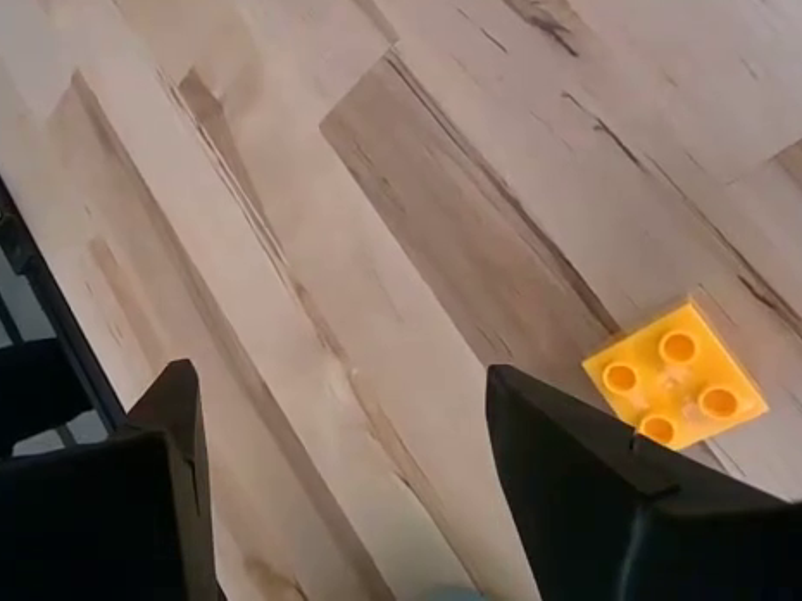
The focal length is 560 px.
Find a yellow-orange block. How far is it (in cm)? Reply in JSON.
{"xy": [670, 379], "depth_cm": 14.4}
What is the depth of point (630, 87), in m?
0.158
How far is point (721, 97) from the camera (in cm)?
14.7
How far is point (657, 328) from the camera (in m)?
0.145
